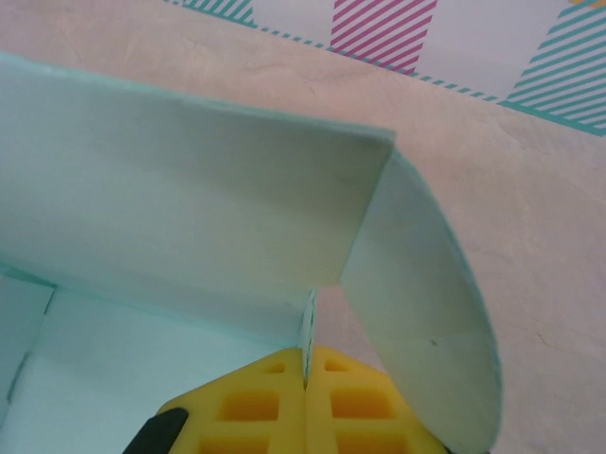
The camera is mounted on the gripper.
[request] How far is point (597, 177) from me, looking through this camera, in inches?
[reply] 11.2 inches.
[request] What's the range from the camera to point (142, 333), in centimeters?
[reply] 21.7 centimeters.
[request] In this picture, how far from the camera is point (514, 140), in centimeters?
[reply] 30.3 centimeters.
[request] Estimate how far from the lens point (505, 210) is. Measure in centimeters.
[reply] 27.0 centimeters.
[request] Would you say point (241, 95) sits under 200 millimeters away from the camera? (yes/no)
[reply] No.
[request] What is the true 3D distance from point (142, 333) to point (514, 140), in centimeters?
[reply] 31.2 centimeters.
